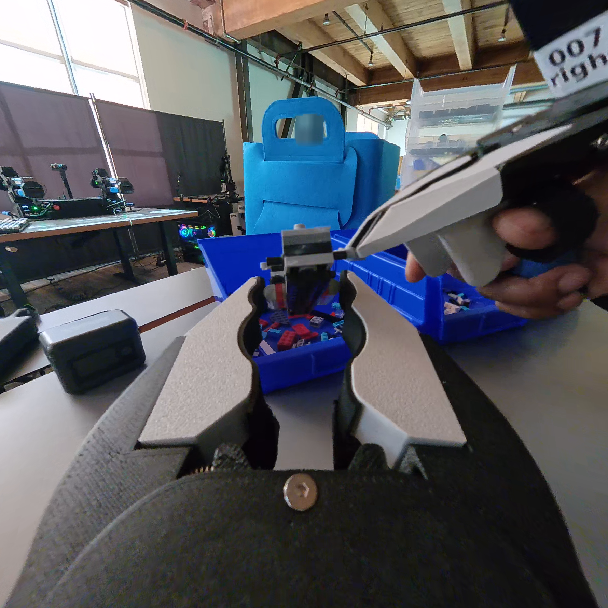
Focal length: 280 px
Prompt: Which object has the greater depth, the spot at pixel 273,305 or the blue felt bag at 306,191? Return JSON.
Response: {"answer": "blue felt bag at 306,191"}

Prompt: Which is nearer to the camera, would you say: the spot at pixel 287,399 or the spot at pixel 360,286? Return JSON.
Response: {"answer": "spot at pixel 360,286"}

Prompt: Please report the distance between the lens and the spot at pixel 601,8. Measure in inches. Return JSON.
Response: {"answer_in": 5.1}

